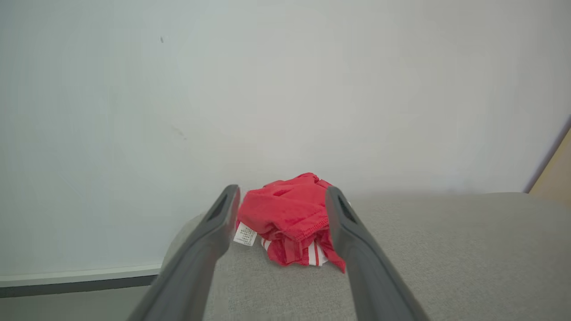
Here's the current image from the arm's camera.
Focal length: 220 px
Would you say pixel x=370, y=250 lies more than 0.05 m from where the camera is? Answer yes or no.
yes
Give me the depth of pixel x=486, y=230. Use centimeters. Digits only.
36.9
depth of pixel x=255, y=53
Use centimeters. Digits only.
40.9
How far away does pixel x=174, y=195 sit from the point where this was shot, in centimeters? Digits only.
49.6
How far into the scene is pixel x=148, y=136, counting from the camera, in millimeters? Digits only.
425
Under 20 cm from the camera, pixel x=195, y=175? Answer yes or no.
no
